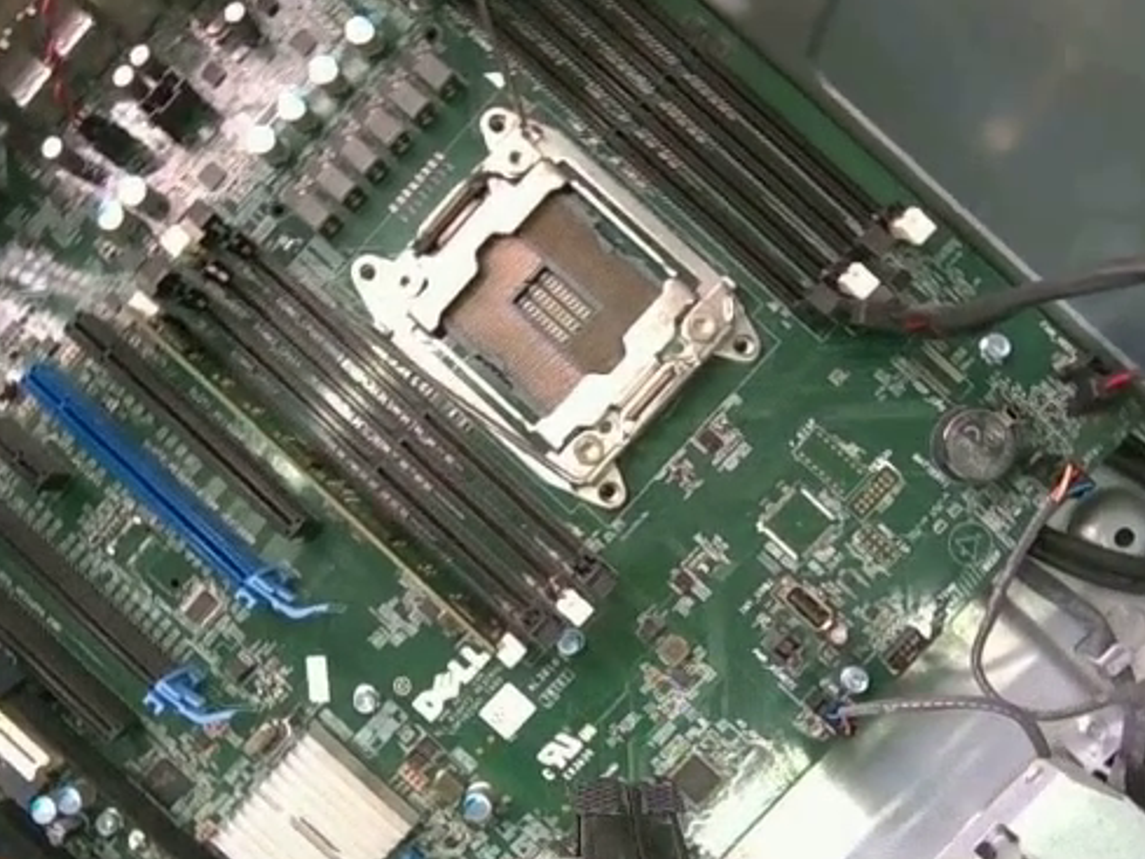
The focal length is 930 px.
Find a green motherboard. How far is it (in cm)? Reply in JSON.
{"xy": [790, 546], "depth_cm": 26.4}
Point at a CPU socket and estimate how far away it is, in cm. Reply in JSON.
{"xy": [549, 300], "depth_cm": 26.3}
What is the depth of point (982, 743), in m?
0.27
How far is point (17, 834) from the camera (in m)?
0.27
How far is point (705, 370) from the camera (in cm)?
26.3
